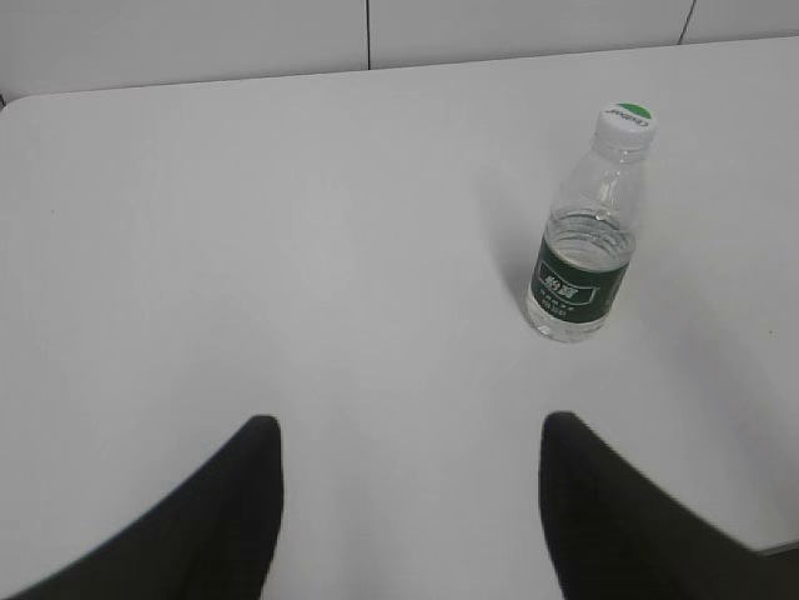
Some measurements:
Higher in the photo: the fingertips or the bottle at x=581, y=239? the bottle at x=581, y=239
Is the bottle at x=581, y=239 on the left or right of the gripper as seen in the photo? right
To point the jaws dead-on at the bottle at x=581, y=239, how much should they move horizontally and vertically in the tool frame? 0.108m to the right and 0.037m down
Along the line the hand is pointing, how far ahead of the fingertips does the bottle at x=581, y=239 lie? 0.265m
